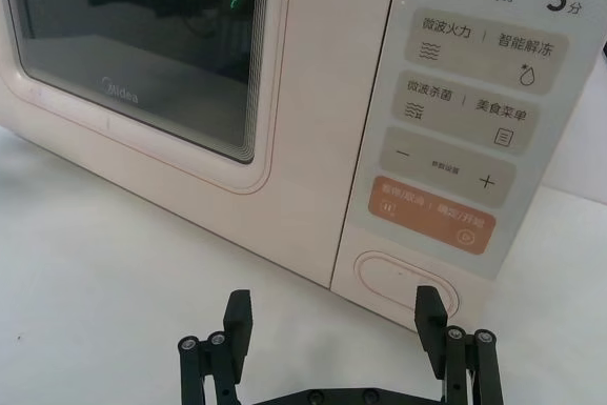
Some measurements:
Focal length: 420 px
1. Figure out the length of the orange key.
5.8 centimeters
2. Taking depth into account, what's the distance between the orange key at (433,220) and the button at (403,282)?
4.4 centimeters
